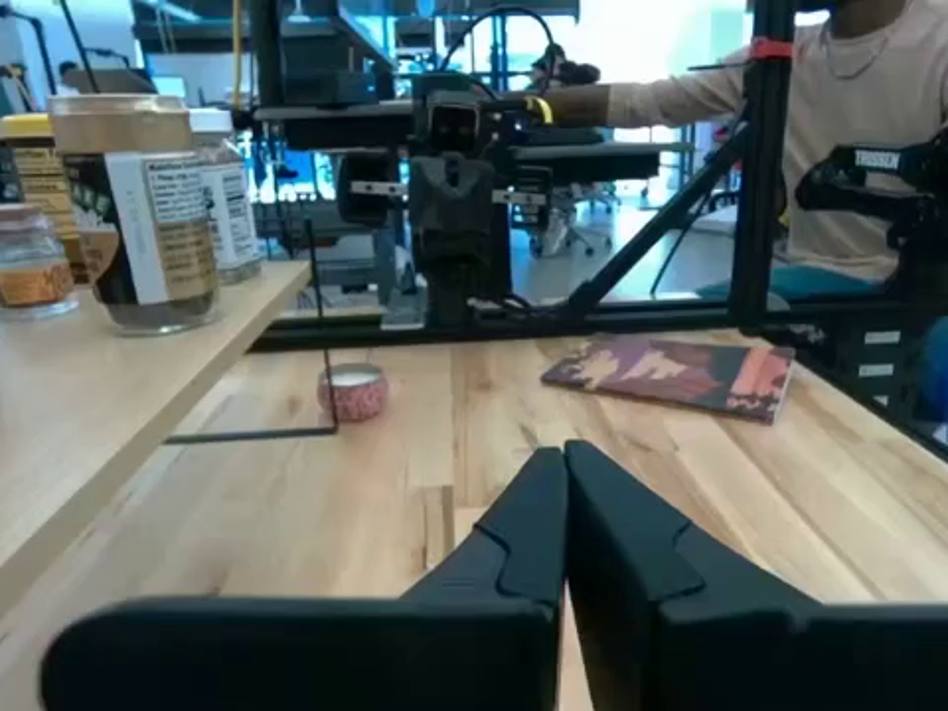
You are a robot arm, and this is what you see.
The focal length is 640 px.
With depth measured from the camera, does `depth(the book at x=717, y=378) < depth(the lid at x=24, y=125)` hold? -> No
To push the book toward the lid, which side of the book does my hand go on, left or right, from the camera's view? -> Right
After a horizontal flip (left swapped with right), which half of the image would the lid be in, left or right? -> Right
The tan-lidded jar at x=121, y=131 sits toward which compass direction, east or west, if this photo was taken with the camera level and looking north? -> West
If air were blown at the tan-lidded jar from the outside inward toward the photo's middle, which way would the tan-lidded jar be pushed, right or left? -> Right
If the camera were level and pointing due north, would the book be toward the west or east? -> East
